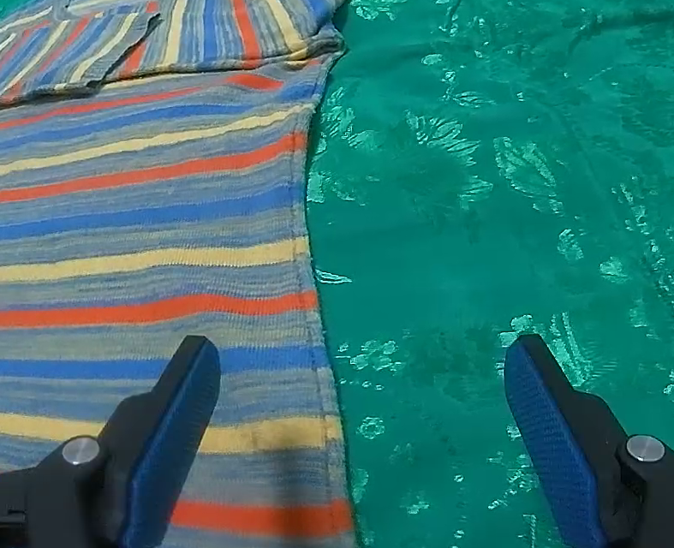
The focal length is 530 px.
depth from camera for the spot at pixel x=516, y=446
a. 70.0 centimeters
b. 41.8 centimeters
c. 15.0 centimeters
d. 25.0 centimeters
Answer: c. 15.0 centimeters
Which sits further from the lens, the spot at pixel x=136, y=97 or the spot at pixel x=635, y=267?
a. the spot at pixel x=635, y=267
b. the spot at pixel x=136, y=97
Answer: b. the spot at pixel x=136, y=97
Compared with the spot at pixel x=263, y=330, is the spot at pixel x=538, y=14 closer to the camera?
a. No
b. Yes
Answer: a. No
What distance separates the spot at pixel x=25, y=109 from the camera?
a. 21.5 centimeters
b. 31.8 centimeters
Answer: b. 31.8 centimeters
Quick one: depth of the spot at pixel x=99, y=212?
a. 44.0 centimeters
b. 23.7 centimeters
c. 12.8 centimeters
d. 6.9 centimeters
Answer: b. 23.7 centimeters
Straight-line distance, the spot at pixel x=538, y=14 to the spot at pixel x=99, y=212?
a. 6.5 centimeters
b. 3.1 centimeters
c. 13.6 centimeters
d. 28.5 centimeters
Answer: d. 28.5 centimeters
